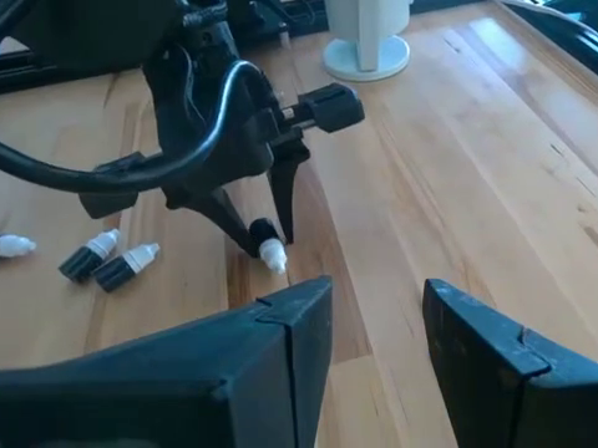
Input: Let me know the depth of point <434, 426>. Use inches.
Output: 8.5
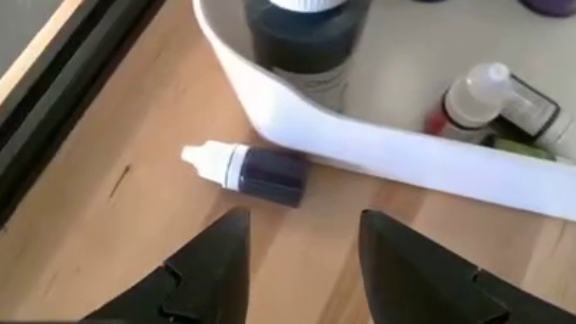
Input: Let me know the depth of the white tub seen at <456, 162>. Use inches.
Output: 5.5
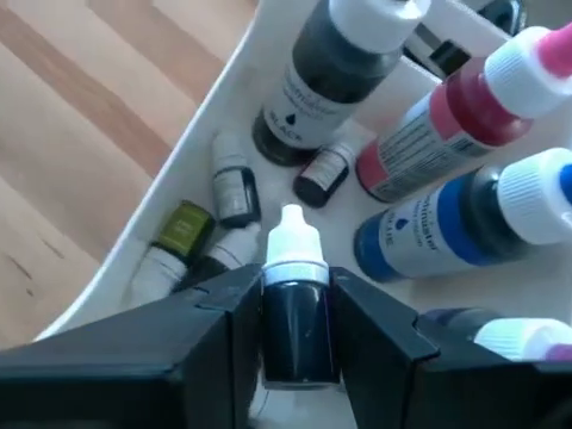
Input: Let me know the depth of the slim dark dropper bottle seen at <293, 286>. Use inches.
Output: 3.7
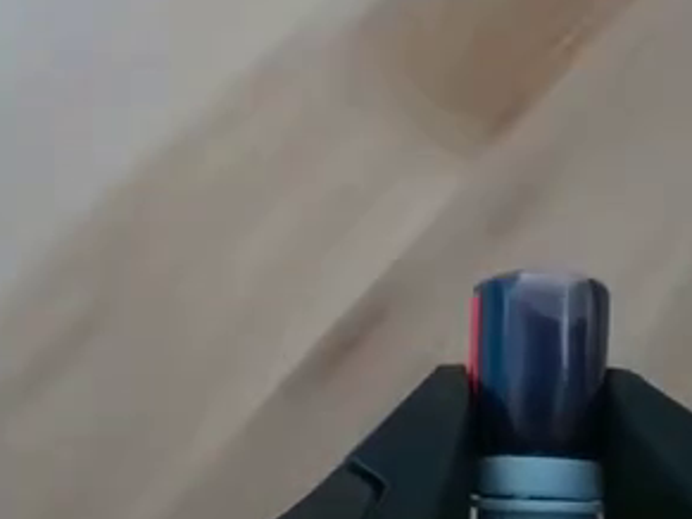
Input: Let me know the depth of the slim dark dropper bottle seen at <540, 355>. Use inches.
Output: 3.6
